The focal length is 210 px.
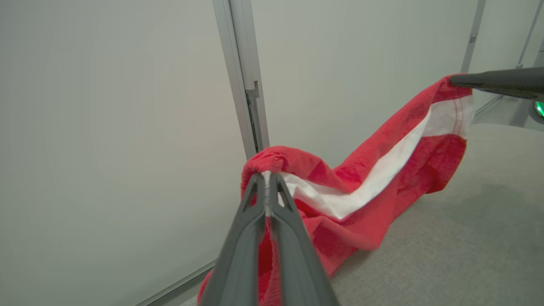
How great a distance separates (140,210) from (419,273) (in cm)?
44.2

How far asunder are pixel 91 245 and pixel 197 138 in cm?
26.7

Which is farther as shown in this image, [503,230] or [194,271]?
[194,271]

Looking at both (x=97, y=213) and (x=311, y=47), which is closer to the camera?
(x=97, y=213)

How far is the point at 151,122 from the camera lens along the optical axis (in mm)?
359

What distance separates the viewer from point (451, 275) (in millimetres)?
212

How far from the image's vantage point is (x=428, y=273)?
8.57 inches

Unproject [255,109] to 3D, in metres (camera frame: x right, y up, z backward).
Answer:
(-0.033, 0.089, -0.445)

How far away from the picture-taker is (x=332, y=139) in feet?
2.045

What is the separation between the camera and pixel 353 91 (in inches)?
23.86

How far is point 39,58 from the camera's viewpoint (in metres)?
0.261

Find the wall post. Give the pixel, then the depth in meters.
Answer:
[243,85], 0.420 meters

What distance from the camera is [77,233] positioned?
34.1 cm

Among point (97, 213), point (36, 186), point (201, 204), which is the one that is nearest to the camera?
point (36, 186)

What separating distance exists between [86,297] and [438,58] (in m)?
1.195

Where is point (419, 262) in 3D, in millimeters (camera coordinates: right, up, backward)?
(170, -125, -233)

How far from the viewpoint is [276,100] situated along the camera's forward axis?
0.475 metres

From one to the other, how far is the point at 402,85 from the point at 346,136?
0.276 meters

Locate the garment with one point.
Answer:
(384, 171)
